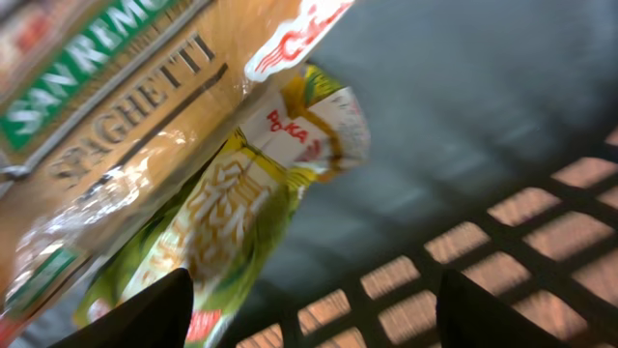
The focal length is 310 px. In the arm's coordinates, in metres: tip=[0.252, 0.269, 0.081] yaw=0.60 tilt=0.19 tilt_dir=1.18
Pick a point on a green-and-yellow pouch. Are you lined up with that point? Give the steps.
Green-and-yellow pouch: pixel (242, 207)
Where the gripper would land: (286, 195)
Error right in the image ≈ -0.018 m
Error up in the image ≈ 0.022 m (measured in the arm's xy plane; from this camera angle, the point appears below the landing spot)
Image right, in the arm's axes = (cos(yaw), sin(yaw)) = (cos(0.60), sin(0.60)) = (0.825, 0.565)
Image up, in the arm's axes = (-sin(yaw), cos(yaw)) = (-0.565, 0.825)
Move = error right · image right + error up · image up = -0.018 · (0.825, 0.565) + 0.022 · (-0.565, 0.825) = (-0.027, 0.008) m
New position = tip + move = (0.252, 0.269) + (-0.027, 0.008) = (0.225, 0.277) m
Distance to move = √((-0.027)² + 0.008²) = 0.028 m
Lined up (within 0.02 m)? 0.028 ≥ 0.02, so no
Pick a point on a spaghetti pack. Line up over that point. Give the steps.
Spaghetti pack: pixel (107, 116)
Where the gripper would land: (286, 195)
Error right in the image ≈ -0.052 m
Error up in the image ≈ 0.050 m
Image right, in the arm's axes = (cos(yaw), sin(yaw)) = (cos(0.60), sin(0.60)) = (0.825, 0.565)
Image up, in the arm's axes = (-sin(yaw), cos(yaw)) = (-0.565, 0.825)
Move = error right · image right + error up · image up = -0.052 · (0.825, 0.565) + 0.050 · (-0.565, 0.825) = (-0.071, 0.012) m
New position = tip + move = (0.252, 0.269) + (-0.071, 0.012) = (0.181, 0.281) m
Distance to move = √((-0.071)² + 0.012²) = 0.072 m
Lined up before moving (within 0.02 m)? 0.072 ≥ 0.02, so no
